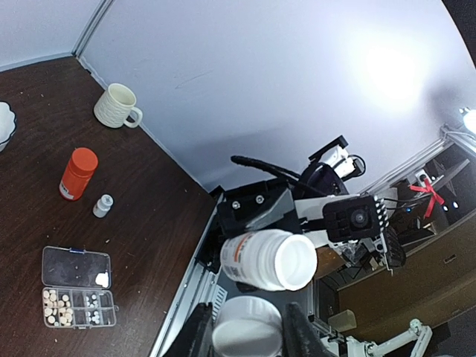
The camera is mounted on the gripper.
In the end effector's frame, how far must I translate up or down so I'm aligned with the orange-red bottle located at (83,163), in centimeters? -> down by 3.1 cm
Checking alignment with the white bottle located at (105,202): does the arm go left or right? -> left
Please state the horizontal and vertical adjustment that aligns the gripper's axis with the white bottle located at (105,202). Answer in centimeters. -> left by 27.6 cm / down by 12.2 cm
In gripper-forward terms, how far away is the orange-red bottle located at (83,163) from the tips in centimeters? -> approximately 29.1 cm
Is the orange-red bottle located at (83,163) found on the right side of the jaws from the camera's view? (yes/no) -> no
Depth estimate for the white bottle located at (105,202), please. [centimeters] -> approximately 43.5 cm
